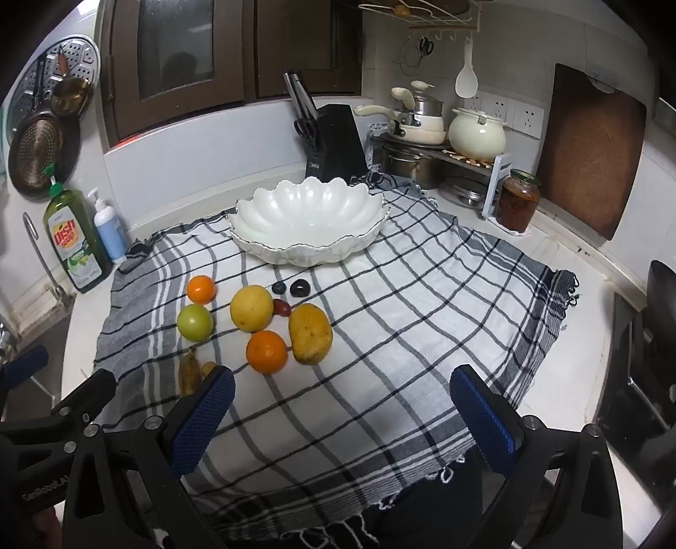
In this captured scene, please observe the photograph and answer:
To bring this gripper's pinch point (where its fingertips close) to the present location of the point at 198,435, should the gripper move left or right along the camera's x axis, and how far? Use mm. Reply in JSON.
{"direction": "left", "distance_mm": 50}

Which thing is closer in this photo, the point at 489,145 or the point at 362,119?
the point at 489,145

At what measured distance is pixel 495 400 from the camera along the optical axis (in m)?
0.073

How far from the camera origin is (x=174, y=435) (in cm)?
5.7

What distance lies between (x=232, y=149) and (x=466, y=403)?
679 mm

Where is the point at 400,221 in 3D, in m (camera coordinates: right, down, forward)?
(0.126, -0.147, 0.535)

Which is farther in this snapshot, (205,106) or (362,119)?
(362,119)

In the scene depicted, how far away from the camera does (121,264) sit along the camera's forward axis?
407 millimetres

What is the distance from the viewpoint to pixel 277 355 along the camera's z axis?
26.3cm

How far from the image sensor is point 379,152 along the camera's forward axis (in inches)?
29.31

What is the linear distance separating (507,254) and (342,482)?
1.616 ft

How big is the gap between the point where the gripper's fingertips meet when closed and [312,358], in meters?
0.151

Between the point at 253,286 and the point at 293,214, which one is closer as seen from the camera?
the point at 253,286

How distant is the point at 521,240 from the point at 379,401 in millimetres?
522

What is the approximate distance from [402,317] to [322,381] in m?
0.138

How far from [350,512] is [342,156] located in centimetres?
70.4

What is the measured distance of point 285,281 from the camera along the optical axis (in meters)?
0.394

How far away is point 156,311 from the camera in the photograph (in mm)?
340

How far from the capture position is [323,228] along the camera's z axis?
1.669 feet

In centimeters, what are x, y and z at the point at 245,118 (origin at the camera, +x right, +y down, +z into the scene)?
(-23.5, -42.1, 50.6)

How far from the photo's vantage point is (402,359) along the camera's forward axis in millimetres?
294

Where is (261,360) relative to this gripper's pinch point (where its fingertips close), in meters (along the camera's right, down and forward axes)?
(-0.085, 0.037, 0.130)

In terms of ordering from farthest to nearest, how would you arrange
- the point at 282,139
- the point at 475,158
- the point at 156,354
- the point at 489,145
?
1. the point at 282,139
2. the point at 475,158
3. the point at 489,145
4. the point at 156,354

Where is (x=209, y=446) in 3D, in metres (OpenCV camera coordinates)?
(-0.136, 0.160, 0.208)

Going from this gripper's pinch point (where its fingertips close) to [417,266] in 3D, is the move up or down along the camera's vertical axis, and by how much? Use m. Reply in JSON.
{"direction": "up", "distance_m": 0.077}

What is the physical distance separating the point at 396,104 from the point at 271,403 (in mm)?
783

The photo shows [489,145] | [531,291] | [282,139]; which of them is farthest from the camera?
[282,139]
